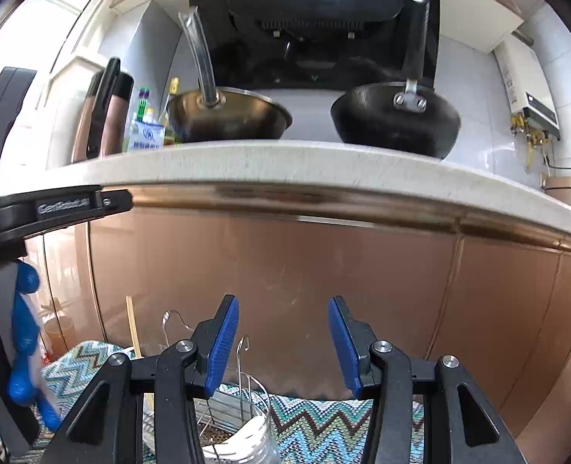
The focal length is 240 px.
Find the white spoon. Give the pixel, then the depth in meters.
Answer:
(248, 431), 0.129 meters

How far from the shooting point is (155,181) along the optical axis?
0.909 feet

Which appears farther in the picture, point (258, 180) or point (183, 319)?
point (183, 319)

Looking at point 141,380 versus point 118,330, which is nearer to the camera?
point 141,380

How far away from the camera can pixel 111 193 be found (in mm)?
145

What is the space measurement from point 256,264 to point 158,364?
0.214 m

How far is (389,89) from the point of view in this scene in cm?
35.0

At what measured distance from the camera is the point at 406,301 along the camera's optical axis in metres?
0.254

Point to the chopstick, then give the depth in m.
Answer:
[134,334], 0.176 m

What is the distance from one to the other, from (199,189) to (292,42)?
2.355ft

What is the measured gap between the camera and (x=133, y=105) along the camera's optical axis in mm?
504

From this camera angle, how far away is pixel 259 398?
0.273 metres

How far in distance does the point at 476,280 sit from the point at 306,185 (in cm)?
25.9

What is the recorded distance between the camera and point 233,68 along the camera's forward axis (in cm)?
73.0

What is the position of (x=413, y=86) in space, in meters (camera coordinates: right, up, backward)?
(0.228, 0.263, -0.320)

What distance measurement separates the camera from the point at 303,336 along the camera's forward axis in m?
0.278

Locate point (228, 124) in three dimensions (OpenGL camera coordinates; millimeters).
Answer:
(-125, 240, -476)

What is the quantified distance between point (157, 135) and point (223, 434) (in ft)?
2.351

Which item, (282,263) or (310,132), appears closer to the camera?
(282,263)
